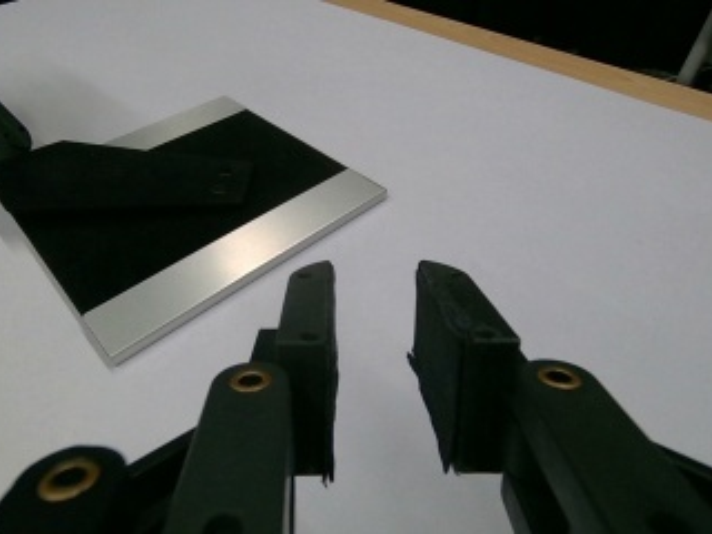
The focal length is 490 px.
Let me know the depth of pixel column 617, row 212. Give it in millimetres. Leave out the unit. 267
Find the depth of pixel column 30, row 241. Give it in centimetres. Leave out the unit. 23.5
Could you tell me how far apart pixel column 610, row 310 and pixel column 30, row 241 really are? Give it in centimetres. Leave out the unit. 28.0
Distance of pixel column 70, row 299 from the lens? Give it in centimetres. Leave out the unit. 20.9
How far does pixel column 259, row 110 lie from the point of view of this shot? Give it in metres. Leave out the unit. 0.337
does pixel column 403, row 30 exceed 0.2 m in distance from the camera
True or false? True.
